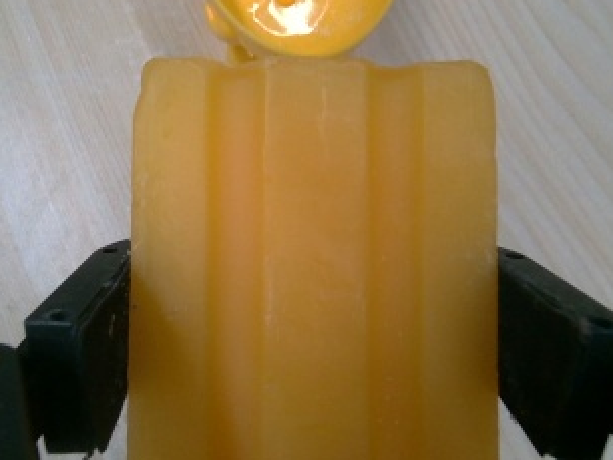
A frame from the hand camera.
1. So how far is the dish at (298, 13) from the soap bar at (316, 262)? Use inches. Reply in plain English.
~3.7 inches
2. distance from camera to the dish at (298, 13)? Use inches. Reply in plain English.
Close to 5.3 inches.
3. Depth to the soap bar at (316, 262), please. Use inches. Reply in plain English.
The soap bar at (316, 262) sits about 3.0 inches away.
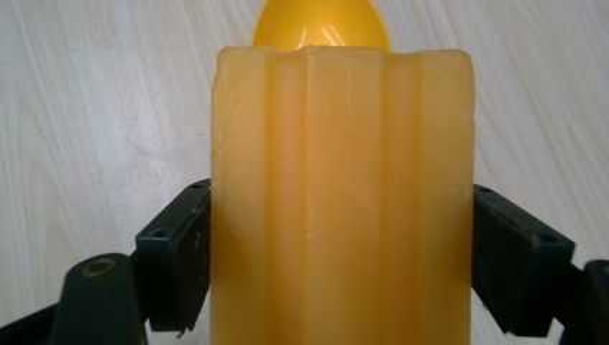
4. So how far is the dish at (321, 25) from the spot at pixel (78, 38)? Use inches. Reply in plain English.
~6.7 inches
5. distance from camera to the dish at (321, 25)? Use inches. Reply in plain English.
Close to 6.7 inches.
6. Depth to the spot at pixel (78, 38), please. Use inches. Reply in plain English.
The spot at pixel (78, 38) sits about 8.4 inches away.
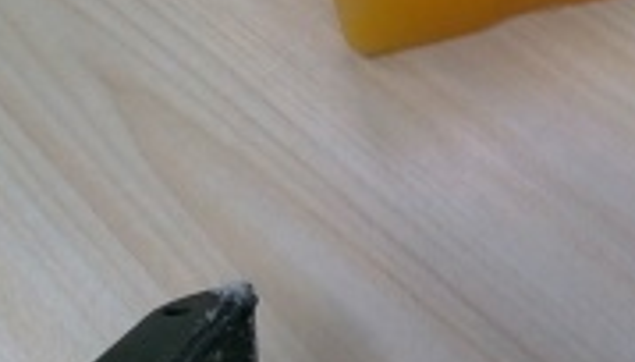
7. So how far is the spot at pixel (466, 65) from the spot at pixel (90, 157)? Use inches. Reply in plain English.
~2.8 inches
8. distance from camera to the spot at pixel (90, 157)? Use inches. Reply in plain English.
Close to 5.9 inches.
9. Depth to the spot at pixel (466, 65), please. Use inches. Reply in plain English.
The spot at pixel (466, 65) sits about 5.6 inches away.
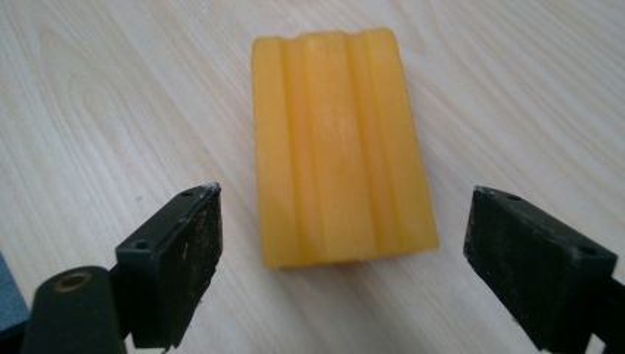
10. So how far is the orange bar at (338, 148) from the spot at pixel (466, 264)? Use inches. Reply in plain English.
~3.4 inches
11. distance from camera to the orange bar at (338, 148)? Use inches. Reply in plain English.
Close to 5.4 inches.
12. Depth to the spot at pixel (466, 264), please. Use inches. Reply in plain English.
The spot at pixel (466, 264) sits about 6.1 inches away.
